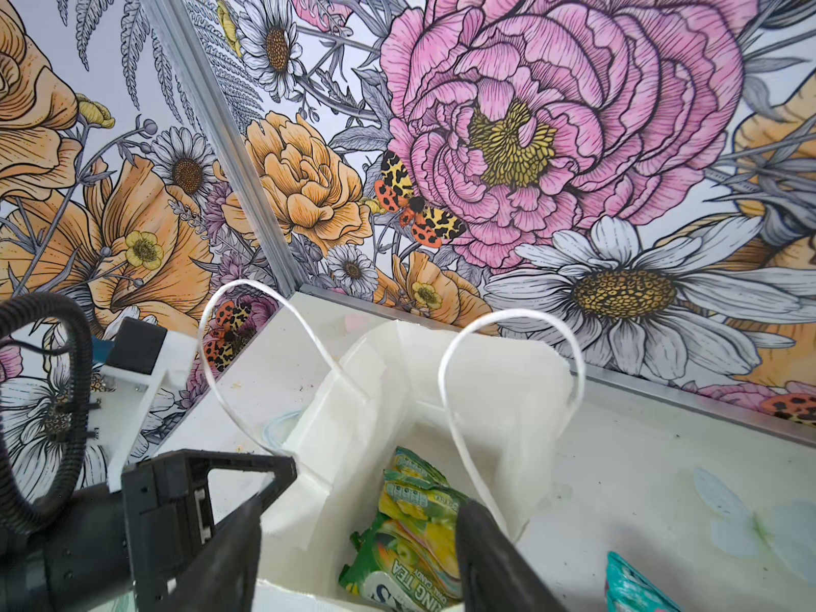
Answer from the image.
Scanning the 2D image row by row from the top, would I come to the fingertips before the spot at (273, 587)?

yes

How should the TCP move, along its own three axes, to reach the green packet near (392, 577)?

right: 1.4 in, down: 10.2 in, forward: 5.0 in

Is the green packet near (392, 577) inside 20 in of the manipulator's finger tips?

yes

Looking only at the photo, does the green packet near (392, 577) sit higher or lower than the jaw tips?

lower

